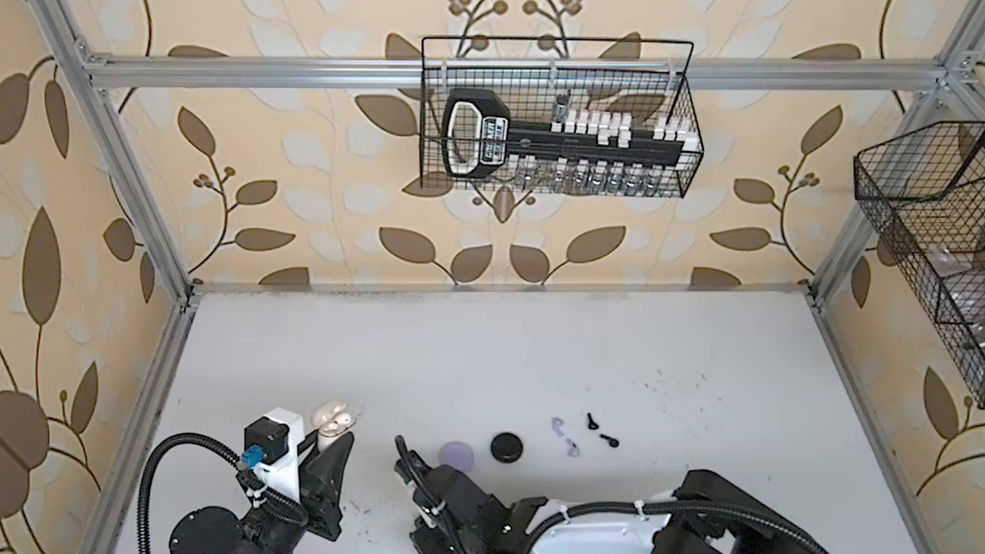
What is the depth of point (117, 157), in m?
1.028
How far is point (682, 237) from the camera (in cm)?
117.5
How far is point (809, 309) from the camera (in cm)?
121.1
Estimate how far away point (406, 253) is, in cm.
120.4
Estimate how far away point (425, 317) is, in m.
1.215
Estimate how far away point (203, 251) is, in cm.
120.6
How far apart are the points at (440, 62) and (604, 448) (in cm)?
60.1
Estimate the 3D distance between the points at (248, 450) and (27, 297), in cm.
47.7
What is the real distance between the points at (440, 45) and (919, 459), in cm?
91.9
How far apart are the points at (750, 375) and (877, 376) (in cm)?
22.5
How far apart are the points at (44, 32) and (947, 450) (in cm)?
136.1
